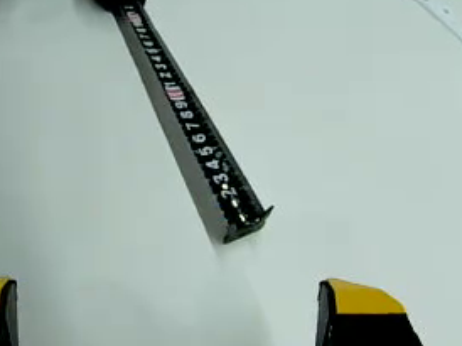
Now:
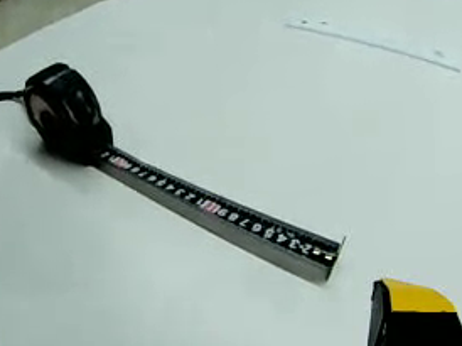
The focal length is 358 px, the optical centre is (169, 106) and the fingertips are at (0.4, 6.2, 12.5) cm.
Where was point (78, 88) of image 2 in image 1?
out of view
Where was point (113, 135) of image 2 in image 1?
out of view
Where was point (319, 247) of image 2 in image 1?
[241, 200]
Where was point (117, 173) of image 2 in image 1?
[125, 26]
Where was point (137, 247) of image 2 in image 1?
[94, 100]
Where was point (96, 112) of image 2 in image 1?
out of view
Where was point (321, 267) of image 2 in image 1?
[223, 222]
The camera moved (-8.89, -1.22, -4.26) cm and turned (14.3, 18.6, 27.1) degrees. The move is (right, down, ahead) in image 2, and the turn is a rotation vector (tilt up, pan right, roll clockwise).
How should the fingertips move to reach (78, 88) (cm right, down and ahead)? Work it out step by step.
Same point in image 1: out of view, so can't triangulate
Estimated depth ≈ 30.8 cm
Right of the camera ≈ -8.0 cm
Down from the camera ≈ -1.6 cm
Offset = (right, down, depth) - fingertips = (-8.0, -1.6, 30.8) - (0.4, 6.2, 12.5) = (-8.4, -7.8, 18.3) cm
Is that point where the fingertips would close? no
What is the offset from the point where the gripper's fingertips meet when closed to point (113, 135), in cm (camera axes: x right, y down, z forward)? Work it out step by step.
Same point in image 1: out of view, so can't triangulate
Estimated depth ≈ 34.0 cm
Right of the camera = (x - centre x) · depth / focal length = (113 - 169) · 34.0 / 358 = -5.3 cm
Down from the camera = (y - centre y) · depth / focal length = (135 - 106) · 34.0 / 358 = 2.8 cm
Offset = (right, down, depth) - fingertips = (-5.3, 2.8, 34.0) - (0.4, 6.2, 12.5) = (-5.7, -3.4, 21.5) cm
Is that point where the fingertips would close? no
